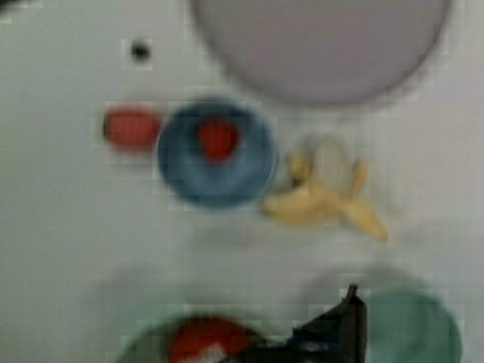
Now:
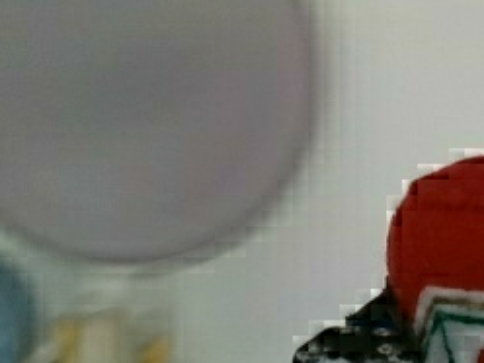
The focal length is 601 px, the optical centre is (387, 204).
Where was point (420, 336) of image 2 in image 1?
on the gripper
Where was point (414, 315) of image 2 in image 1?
on the gripper
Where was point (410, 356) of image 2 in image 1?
on the gripper
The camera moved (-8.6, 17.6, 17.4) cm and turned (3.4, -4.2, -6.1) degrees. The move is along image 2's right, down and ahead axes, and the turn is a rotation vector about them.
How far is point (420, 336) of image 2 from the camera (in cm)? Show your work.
In image 1: it moves with the camera, so can't triangulate
Estimated depth ≈ 13.7 cm
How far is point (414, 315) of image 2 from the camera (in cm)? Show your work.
In image 1: it moves with the camera, so can't triangulate
Estimated depth ≈ 14.4 cm
